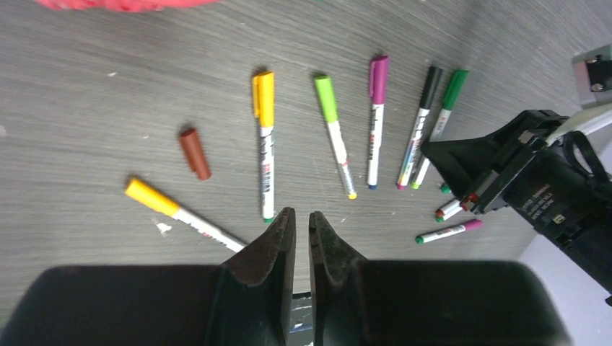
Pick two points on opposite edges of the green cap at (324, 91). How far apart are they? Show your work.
True span ≈ 4.1 cm
Edge pixels: (321, 75), (332, 122)
Apparent span = √((332 - 321)² + (122 - 75)²) = 48 px
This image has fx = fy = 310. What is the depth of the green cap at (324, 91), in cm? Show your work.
Depth = focal length · true span / apparent span = 310 · 4.1 / 48 = 26.5 cm
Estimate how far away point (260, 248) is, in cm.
9.2
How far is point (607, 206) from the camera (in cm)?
21.7
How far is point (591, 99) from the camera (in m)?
0.22
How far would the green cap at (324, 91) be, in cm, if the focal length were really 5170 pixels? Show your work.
Depth = focal length · true span / apparent span = 5170 · 4.1 / 48 = 441.6 cm
